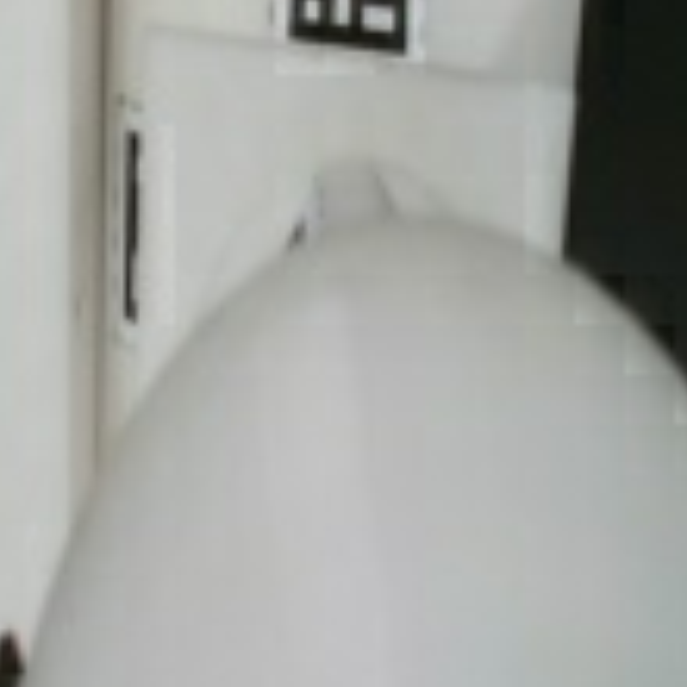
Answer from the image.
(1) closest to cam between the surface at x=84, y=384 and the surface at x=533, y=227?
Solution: the surface at x=533, y=227
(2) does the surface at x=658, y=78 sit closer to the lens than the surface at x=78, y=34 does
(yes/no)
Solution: no
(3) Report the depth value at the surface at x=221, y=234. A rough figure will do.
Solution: 0.13 m
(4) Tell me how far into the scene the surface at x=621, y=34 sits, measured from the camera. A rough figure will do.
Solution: 0.19 m
